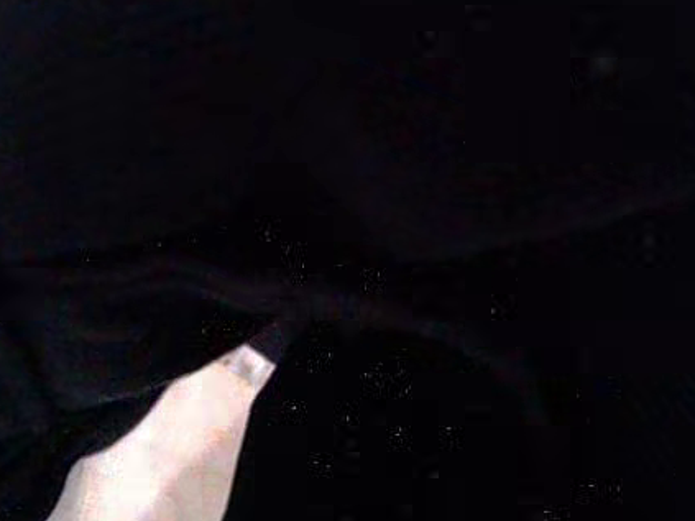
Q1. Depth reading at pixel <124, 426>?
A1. Somewhere near 102 millimetres.

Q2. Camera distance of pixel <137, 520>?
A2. About 704 millimetres from the camera.

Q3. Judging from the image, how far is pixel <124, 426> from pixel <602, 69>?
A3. The distance is about 84 millimetres.

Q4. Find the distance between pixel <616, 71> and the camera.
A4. Roughly 51 millimetres.

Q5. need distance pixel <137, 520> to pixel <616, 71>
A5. Approximately 749 millimetres.

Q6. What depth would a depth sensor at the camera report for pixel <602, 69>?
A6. 52 millimetres from the camera.

